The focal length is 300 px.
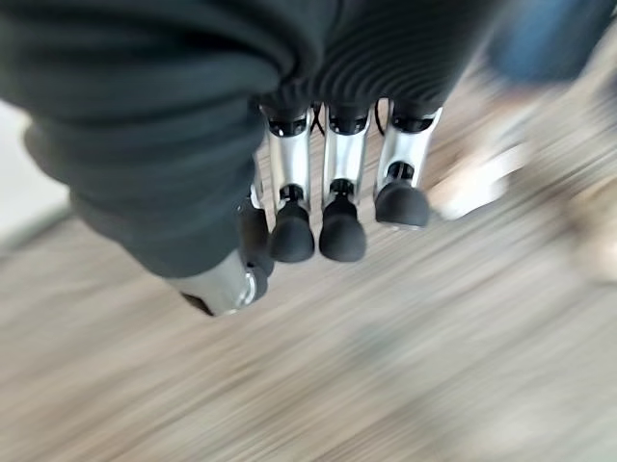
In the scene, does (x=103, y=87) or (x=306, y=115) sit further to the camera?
(x=306, y=115)

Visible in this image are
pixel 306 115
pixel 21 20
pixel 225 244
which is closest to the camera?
pixel 21 20

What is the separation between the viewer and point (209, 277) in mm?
92

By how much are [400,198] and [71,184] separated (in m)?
0.112

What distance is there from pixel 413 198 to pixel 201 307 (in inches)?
3.70

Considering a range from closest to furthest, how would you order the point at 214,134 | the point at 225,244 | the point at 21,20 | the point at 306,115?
the point at 21,20 < the point at 214,134 < the point at 225,244 < the point at 306,115

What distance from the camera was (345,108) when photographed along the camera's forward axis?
0.118 m

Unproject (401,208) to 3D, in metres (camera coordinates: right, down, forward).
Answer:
(0.045, -0.016, 0.127)

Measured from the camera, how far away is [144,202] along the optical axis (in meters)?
0.067

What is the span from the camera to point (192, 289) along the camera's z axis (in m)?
0.094

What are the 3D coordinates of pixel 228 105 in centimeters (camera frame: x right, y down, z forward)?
(-1.3, -2.8, 6.2)

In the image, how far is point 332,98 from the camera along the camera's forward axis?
0.295 ft

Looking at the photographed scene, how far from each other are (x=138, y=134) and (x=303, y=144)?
0.087 m

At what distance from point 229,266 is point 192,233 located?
19mm

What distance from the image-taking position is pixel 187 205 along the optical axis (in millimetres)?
72

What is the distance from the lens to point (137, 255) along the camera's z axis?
0.083 metres

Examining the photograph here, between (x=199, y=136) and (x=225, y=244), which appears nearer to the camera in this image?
(x=199, y=136)

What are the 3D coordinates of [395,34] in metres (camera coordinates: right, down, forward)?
(0.022, -0.046, 0.067)

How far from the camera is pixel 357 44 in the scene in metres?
0.070

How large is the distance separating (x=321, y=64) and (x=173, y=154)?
4.0cm

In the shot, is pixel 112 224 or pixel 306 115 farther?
pixel 306 115

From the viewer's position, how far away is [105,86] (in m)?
0.049
